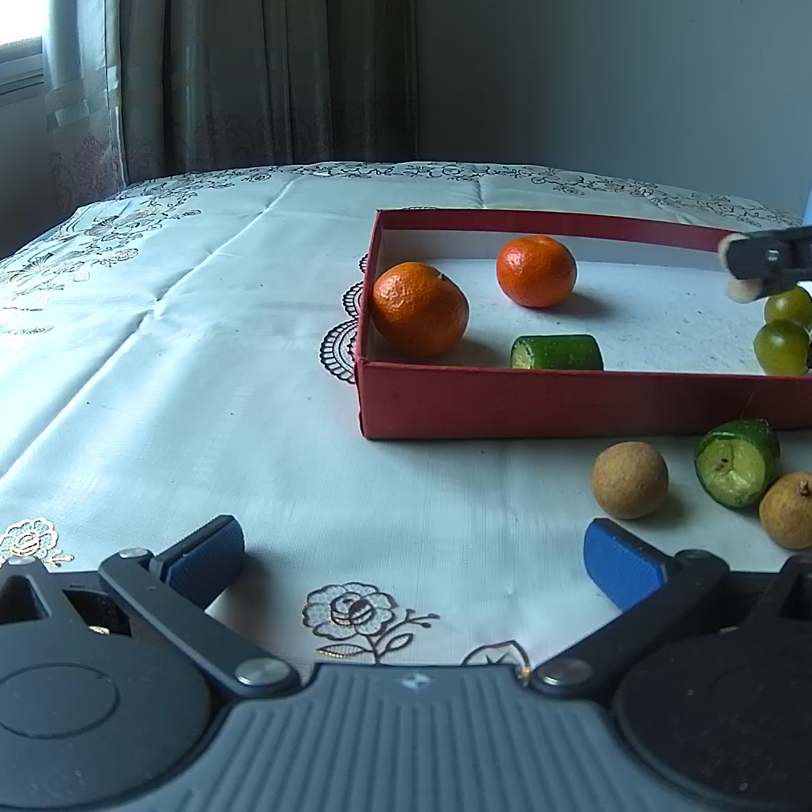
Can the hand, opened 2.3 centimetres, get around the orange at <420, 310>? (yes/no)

no

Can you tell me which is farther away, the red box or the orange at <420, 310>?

the red box

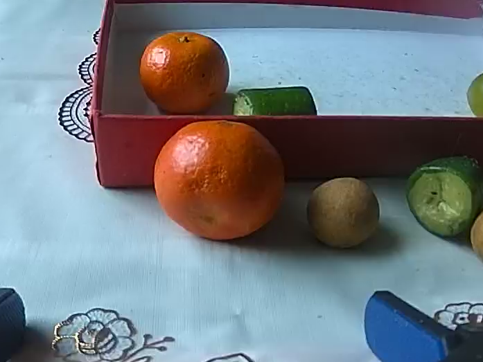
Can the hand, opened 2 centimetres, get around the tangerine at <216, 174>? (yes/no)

no

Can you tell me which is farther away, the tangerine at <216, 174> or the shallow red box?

the shallow red box

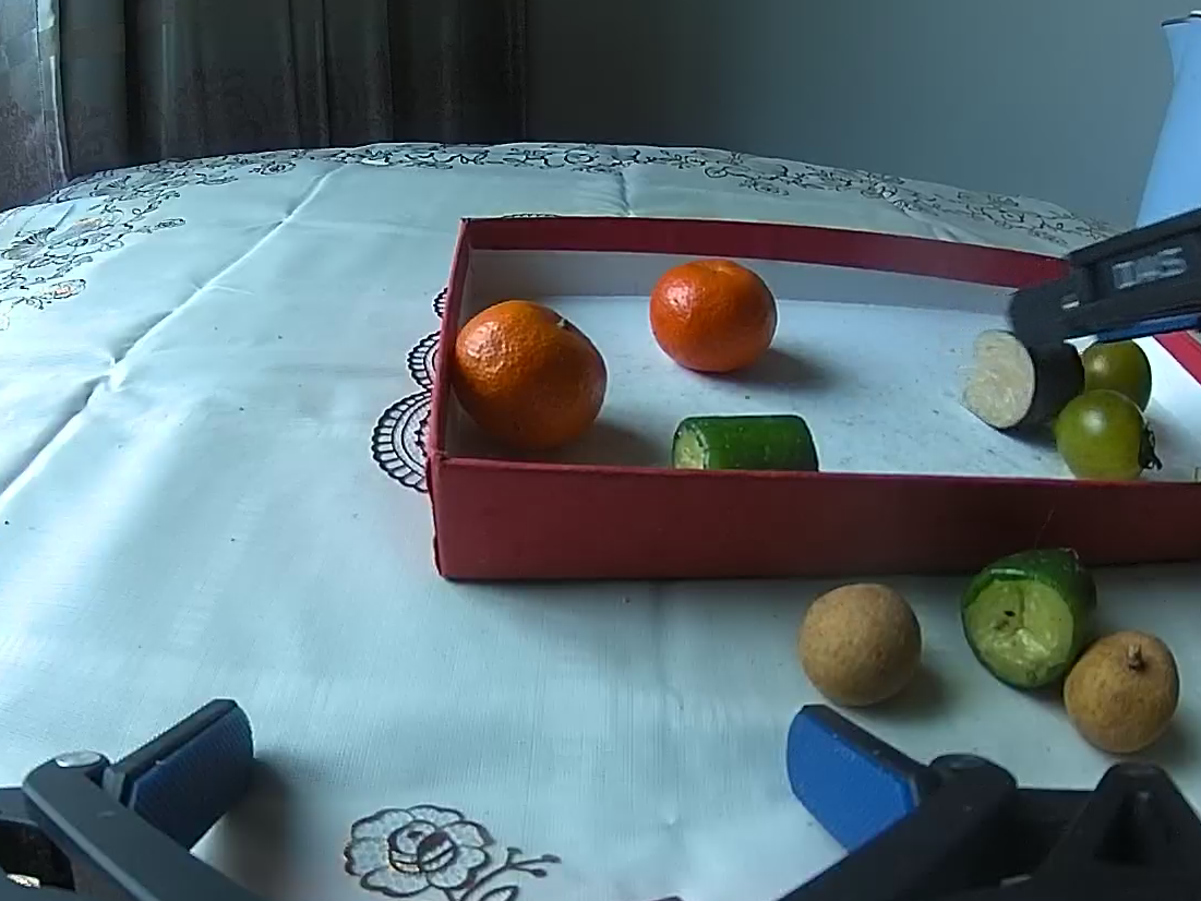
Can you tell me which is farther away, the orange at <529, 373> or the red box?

the orange

